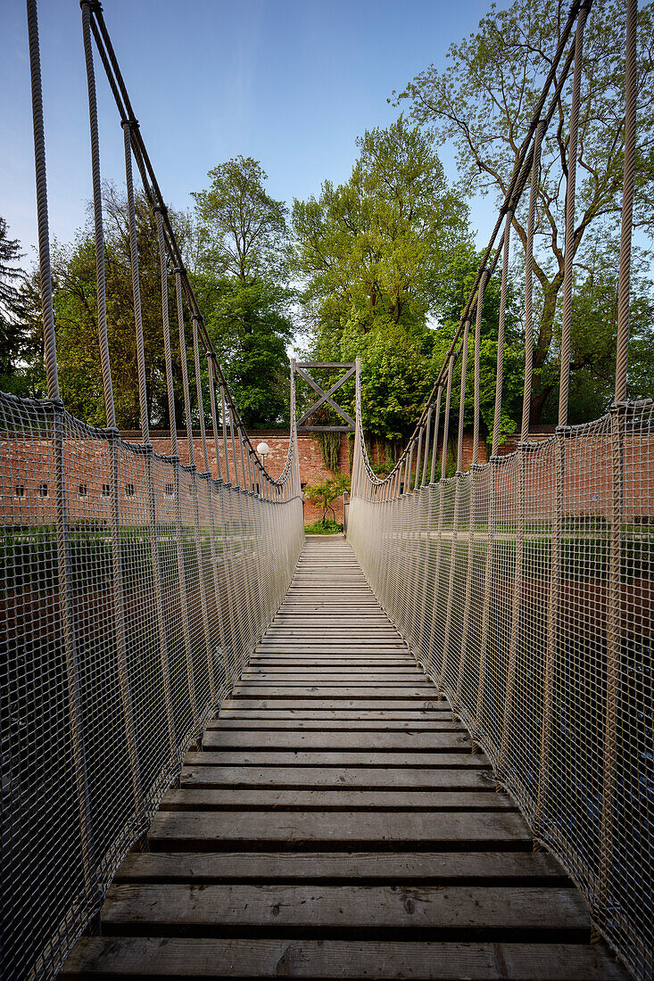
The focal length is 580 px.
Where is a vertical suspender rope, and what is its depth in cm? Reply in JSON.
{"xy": [558, 435], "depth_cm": 158.0}
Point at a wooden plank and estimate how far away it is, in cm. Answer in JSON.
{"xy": [349, 910], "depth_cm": 148.8}
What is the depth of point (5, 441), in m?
1.426
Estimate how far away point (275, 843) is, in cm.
157.5
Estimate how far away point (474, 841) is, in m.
1.573
